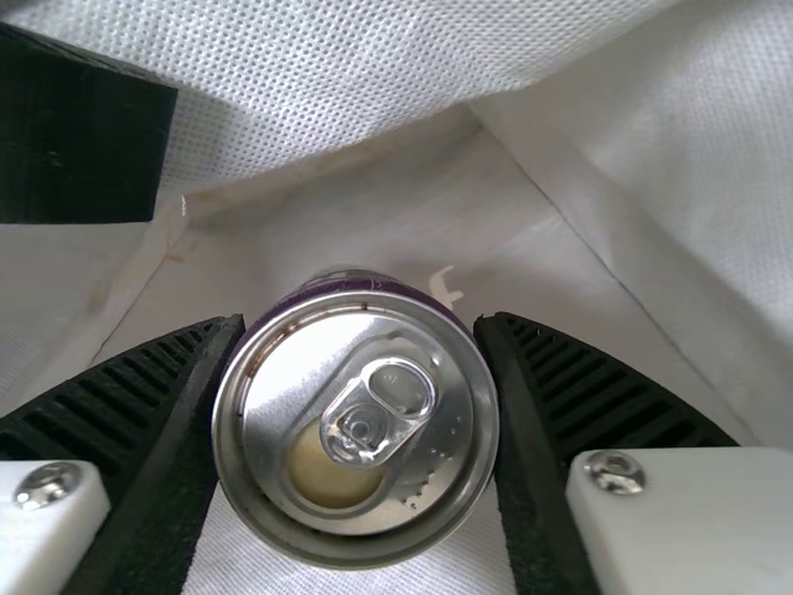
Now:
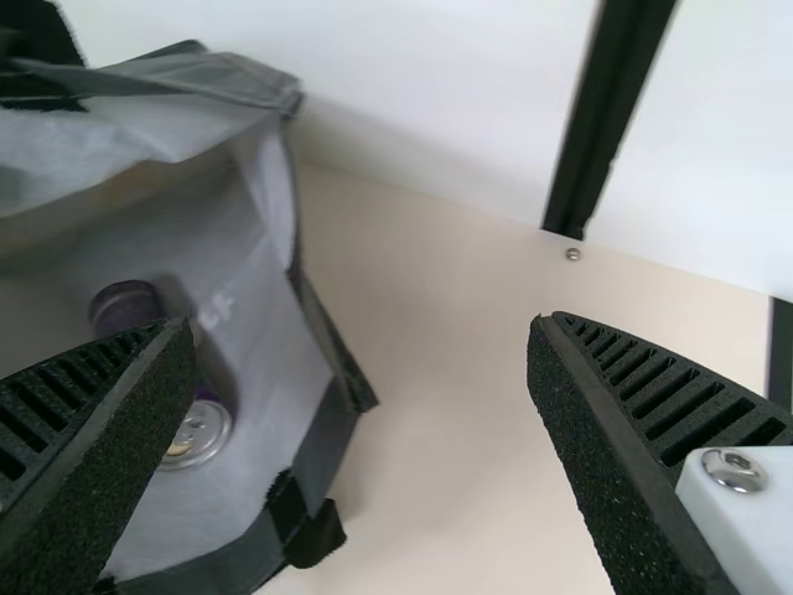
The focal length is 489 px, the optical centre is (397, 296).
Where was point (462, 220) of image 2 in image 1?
out of view
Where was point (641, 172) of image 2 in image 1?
out of view
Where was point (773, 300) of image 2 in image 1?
out of view
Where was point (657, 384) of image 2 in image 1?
on the gripper
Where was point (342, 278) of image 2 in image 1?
[604, 300]
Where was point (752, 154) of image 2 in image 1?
out of view
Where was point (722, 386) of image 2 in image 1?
on the gripper
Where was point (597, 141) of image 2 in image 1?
out of view
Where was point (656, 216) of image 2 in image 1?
out of view
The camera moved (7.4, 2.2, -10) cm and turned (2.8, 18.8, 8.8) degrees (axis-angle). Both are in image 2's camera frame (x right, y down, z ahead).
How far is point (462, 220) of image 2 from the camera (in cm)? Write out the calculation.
Same point in image 1: out of view, so can't triangulate
Depth ~ 46.4 cm
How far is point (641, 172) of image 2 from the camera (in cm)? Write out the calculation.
Same point in image 1: out of view, so can't triangulate
Depth ~ 36.4 cm
